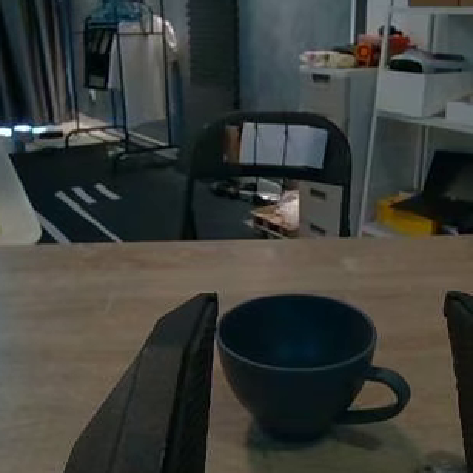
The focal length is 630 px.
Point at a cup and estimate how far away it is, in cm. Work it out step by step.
Pixel: (296, 352)
Endpoints: (294, 295), (329, 429)
Span in the image = sqrt((329 - 294)^2 + (429 - 295)^2) = 138 px
Real span ≈ 8.6 cm
Depth = focal length * real span / span in the image = 630 * 8.6 / 138 = 39.3 cm
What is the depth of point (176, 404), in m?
0.07
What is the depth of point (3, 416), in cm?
39.5
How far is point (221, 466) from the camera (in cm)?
35.2
